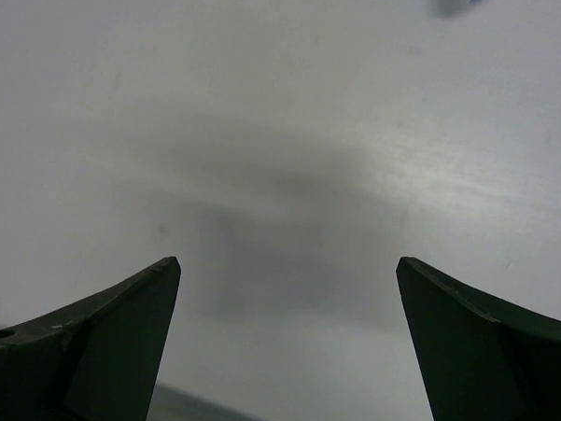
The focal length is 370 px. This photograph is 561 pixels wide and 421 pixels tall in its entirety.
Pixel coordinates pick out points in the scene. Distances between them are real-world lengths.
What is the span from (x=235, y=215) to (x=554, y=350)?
0.702 feet

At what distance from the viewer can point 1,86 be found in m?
0.28

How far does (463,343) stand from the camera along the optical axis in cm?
9.1

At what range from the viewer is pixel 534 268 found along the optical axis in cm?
22.3

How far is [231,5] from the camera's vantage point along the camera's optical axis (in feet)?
0.81

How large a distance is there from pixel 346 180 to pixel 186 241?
0.399 ft

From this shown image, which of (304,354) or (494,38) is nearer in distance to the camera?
(494,38)

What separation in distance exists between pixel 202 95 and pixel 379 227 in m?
0.15

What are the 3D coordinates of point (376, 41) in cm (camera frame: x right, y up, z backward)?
(6.1, 10.7, -23.0)

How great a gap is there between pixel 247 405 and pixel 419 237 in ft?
0.57

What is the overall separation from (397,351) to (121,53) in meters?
0.28

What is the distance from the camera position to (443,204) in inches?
9.06

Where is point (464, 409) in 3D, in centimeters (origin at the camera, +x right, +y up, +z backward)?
(4.7, -5.1, -9.2)

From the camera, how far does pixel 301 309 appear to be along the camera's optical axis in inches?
10.00

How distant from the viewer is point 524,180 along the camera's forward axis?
0.22 m

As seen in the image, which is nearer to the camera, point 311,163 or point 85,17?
point 311,163

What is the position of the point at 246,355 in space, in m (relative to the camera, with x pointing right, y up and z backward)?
(-0.024, -0.104, -0.265)

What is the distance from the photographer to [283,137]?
0.808 ft

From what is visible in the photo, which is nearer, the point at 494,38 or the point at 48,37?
the point at 494,38

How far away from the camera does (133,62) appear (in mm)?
263
